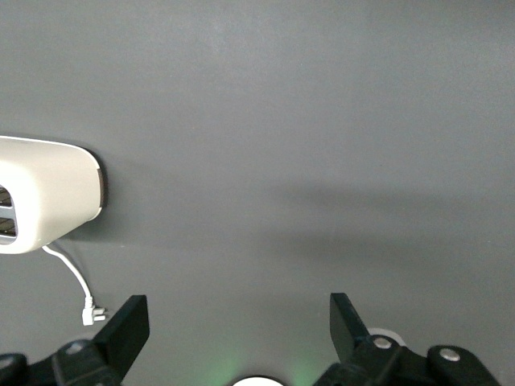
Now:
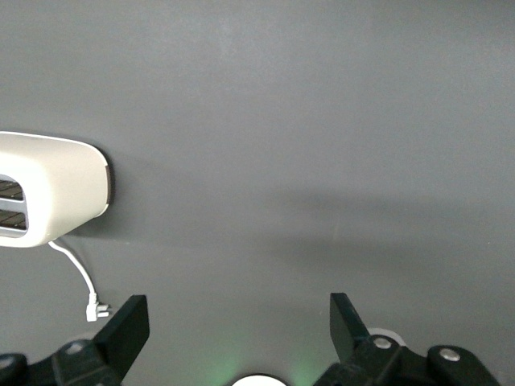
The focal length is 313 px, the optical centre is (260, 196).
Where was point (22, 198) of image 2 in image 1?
[11, 204]
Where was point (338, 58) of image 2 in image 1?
[332, 55]
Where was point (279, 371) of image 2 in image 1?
[278, 373]
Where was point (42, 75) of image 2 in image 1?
[30, 78]
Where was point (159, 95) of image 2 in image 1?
[150, 96]
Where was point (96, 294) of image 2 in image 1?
[92, 298]
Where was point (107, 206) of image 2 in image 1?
[100, 209]
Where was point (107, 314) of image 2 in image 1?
[103, 317]
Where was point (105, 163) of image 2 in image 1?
[97, 166]
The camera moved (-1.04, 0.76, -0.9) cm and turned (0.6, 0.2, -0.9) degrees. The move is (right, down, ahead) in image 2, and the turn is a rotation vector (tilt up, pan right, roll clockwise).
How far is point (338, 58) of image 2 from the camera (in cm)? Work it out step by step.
Same point in image 1: (332, 55)
Lens distortion: small
With the camera's turn undone = (332, 55) rotated by (-0.6, -0.2, 0.9) degrees = (333, 60)
Shift in x = 333 − 338 = -5 px, too small to triangulate
Depth by eye ≈ 47.3 cm
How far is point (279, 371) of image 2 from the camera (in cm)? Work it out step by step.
Same point in image 1: (278, 373)
Lens distortion: small
With the camera's turn undone = (278, 373) rotated by (-0.6, -0.2, 0.9) degrees = (274, 378)
Shift in y = 378 − 371 = 7 px, too small to triangulate
Depth by eye ≈ 64.7 cm
